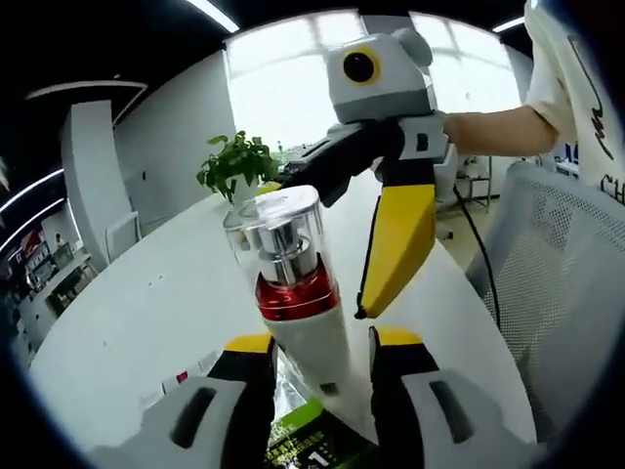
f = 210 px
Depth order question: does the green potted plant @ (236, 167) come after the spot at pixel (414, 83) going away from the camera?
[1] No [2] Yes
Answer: [2]
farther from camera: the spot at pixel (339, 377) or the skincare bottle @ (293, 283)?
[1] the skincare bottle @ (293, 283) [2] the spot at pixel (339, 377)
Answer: [2]
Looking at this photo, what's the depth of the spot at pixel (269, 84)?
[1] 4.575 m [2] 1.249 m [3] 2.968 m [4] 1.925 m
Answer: [4]
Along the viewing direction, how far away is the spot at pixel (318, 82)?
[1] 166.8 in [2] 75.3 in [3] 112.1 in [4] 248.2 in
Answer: [2]
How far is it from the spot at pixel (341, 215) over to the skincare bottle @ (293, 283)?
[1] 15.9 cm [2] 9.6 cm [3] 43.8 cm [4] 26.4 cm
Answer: [3]
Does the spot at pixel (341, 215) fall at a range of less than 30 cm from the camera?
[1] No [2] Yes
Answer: [1]
